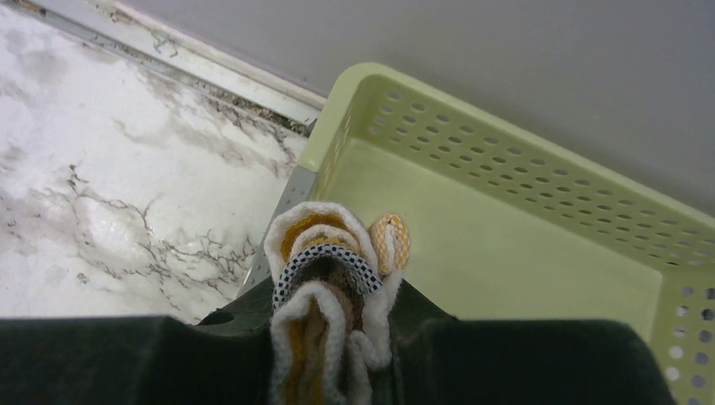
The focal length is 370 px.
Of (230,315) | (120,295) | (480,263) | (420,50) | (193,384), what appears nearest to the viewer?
(193,384)

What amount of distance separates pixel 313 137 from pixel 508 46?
9.3 centimetres

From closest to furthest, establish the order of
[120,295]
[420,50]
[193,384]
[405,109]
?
1. [193,384]
2. [420,50]
3. [405,109]
4. [120,295]

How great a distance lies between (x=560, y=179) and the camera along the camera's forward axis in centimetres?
20.8

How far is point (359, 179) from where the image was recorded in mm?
256

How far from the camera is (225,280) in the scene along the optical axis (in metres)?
0.233

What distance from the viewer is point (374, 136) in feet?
0.804

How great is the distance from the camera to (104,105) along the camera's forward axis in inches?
9.31

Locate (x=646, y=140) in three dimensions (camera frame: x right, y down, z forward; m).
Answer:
(0.140, -0.032, 0.177)

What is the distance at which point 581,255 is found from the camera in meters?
0.272

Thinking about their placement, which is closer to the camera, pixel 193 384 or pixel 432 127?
pixel 193 384

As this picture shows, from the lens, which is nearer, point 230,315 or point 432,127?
point 230,315

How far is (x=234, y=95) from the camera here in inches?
9.91

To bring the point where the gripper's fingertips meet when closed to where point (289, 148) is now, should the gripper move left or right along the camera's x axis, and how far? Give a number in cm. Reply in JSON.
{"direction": "left", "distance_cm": 4.2}

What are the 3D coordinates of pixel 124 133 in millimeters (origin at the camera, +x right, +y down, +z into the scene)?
(-154, -46, 236)

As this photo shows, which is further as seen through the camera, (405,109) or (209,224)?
(209,224)

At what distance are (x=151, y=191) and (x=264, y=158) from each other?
7.4 centimetres

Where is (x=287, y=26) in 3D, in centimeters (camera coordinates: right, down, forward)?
(-4.0, -10.0, 20.3)

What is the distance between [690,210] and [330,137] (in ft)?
0.653

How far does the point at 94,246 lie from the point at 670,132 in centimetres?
31.7

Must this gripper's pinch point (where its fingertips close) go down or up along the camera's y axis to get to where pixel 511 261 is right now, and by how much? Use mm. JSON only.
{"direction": "down", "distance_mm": 23}

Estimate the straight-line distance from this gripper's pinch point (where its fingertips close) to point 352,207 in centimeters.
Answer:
10.4

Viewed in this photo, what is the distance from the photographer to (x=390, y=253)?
0.300ft

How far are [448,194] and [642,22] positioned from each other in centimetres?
15.6

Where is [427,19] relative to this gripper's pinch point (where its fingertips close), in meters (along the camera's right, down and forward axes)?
(0.036, -0.098, 0.007)

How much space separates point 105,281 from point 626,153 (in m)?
0.308

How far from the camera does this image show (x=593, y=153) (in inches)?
7.99
